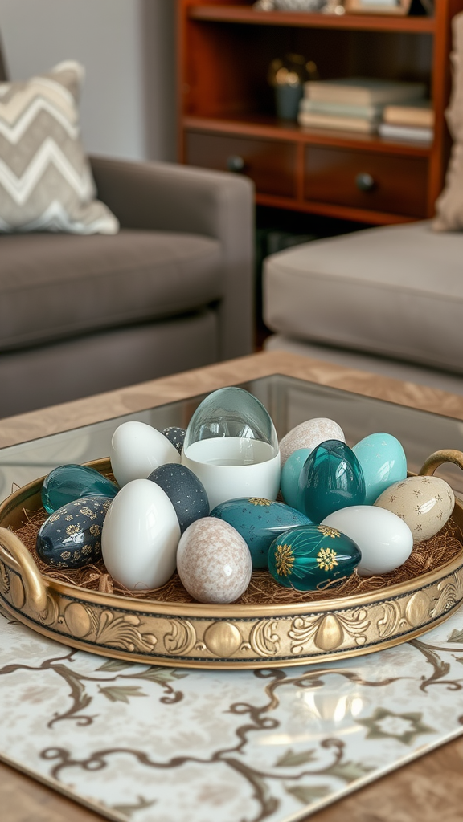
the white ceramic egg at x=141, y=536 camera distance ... 51.2 in.
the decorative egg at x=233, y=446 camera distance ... 56.2 in.
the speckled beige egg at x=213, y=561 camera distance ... 49.5 in.
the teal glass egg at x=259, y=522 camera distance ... 52.4 in.
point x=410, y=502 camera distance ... 54.5 in.
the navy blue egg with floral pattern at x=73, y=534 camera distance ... 52.8 in.
